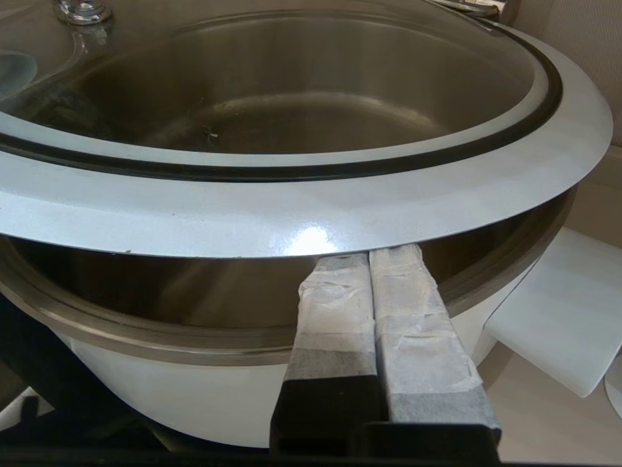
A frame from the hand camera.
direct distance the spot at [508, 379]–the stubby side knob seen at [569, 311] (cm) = 10
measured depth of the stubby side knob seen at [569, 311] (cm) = 17
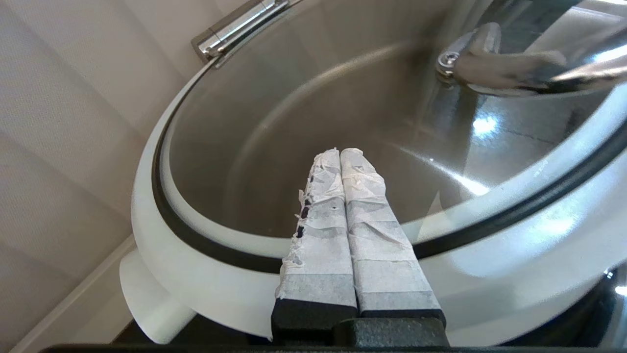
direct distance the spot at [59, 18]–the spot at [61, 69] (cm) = 4
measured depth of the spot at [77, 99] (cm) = 28
